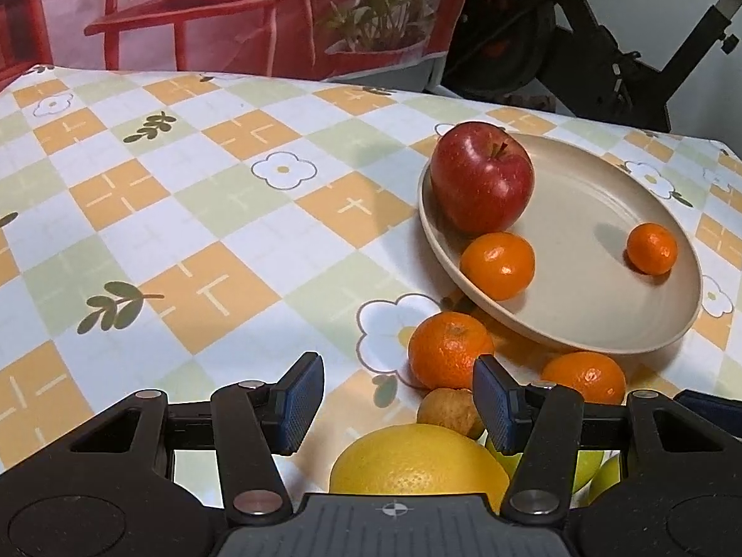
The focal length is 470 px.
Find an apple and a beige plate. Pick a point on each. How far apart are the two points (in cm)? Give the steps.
Apple: at (480, 169), depth ≈ 24.7 cm
Beige plate: at (585, 300), depth ≈ 26.5 cm
Difference across the image ≈ 10.0 cm
Depth difference = 26.5 - 24.7 = 1.8 cm
Straight-line distance = √(difference across the image² + depth difference²) = √(10.0² + 1.8²) = 10.2 cm
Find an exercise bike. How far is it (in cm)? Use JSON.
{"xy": [508, 42], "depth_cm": 122.6}
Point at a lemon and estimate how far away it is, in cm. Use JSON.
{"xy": [407, 459], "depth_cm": 13.6}
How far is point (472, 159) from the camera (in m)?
0.249
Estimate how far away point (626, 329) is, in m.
0.251
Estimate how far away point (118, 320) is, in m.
0.205
